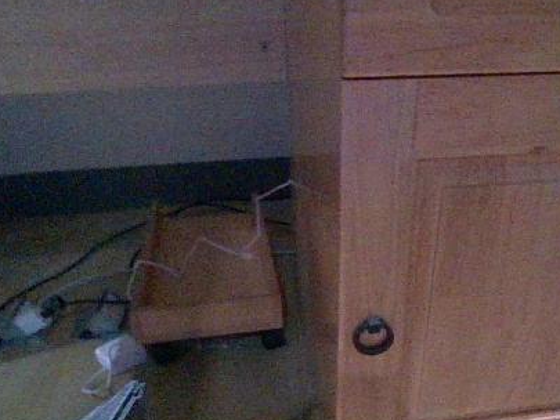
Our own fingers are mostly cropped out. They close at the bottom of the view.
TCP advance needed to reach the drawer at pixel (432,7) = 36.5 cm.
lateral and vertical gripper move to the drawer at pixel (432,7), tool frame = 6.9 cm to the right, 4.2 cm up.
